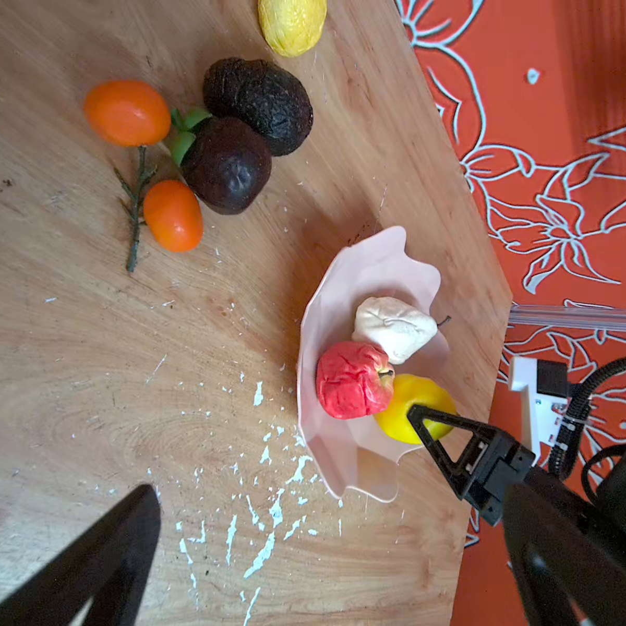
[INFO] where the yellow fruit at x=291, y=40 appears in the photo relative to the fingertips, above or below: above
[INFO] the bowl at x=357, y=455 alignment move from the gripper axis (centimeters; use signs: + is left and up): [-3, -21]
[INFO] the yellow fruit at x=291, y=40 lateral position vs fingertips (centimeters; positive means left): 3
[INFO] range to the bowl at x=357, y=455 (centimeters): 37
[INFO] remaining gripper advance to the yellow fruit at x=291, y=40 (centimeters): 28
